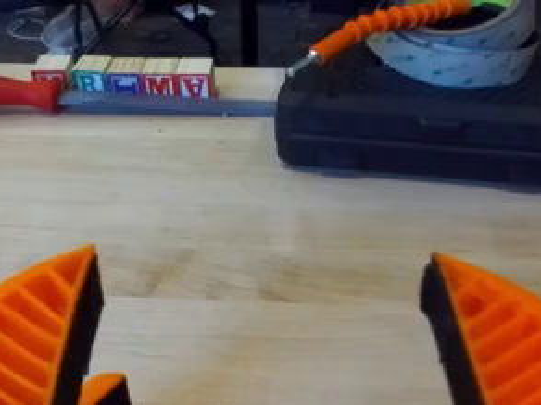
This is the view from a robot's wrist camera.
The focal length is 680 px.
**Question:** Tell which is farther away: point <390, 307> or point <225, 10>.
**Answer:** point <225, 10>

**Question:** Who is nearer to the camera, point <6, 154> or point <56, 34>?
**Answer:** point <6, 154>

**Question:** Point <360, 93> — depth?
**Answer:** 48.3 cm

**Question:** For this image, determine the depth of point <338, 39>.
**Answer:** 47.3 cm

